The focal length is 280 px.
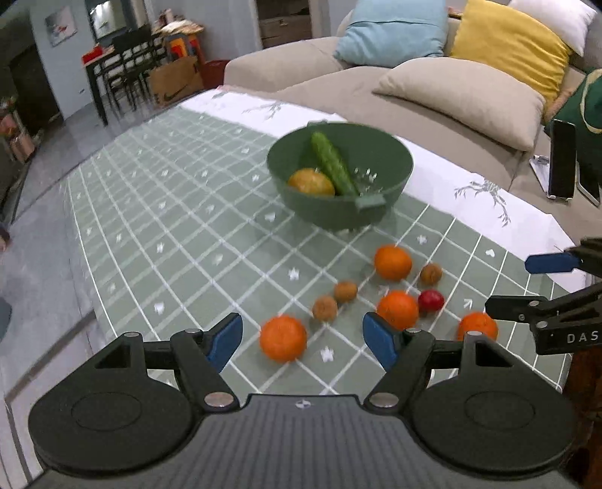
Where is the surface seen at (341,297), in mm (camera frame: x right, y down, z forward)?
(42, 49, 294)

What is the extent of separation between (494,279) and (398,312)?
16.4 centimetres

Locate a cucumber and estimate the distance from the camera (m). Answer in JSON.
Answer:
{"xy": [333, 164], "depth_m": 0.387}

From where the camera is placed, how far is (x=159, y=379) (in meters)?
0.251

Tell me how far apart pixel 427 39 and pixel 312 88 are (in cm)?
49.4

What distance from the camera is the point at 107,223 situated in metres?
0.437

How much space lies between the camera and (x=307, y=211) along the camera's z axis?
0.332m

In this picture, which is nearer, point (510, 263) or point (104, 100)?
point (510, 263)

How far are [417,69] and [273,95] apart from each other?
429mm

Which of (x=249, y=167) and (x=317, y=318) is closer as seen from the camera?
(x=317, y=318)

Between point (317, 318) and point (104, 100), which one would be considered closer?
point (317, 318)

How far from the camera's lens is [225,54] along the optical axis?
2034 mm

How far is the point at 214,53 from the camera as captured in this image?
82.88 inches

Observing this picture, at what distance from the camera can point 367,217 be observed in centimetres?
32.9

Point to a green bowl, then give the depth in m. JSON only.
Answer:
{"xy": [376, 158], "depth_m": 0.411}

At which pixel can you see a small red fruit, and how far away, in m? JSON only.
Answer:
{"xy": [431, 300], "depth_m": 0.273}

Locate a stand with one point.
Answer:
(543, 172)

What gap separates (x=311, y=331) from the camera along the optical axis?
0.938 ft

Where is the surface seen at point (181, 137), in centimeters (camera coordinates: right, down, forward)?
(-30.2, -28.4, 61.3)

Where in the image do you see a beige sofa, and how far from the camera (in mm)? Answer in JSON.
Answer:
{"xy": [338, 94], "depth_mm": 686}

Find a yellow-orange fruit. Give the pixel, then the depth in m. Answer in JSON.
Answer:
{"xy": [311, 181], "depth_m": 0.354}

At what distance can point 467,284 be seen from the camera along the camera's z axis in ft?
0.987

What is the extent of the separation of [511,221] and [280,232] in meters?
0.366
